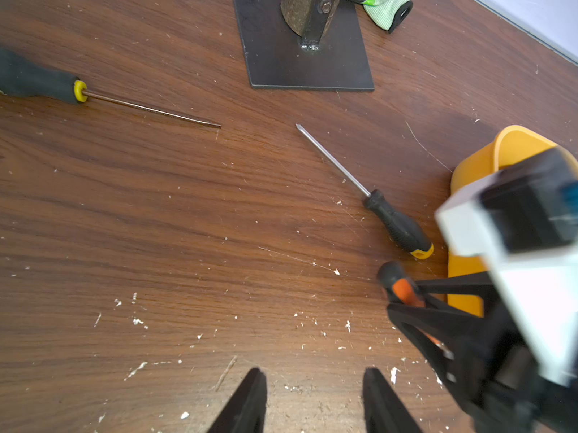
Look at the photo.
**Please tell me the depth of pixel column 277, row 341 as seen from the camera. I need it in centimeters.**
20.9

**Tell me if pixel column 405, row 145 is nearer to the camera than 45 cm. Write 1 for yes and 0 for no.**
1

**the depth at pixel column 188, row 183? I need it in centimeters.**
21.9

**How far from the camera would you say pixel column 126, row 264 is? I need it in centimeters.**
19.6

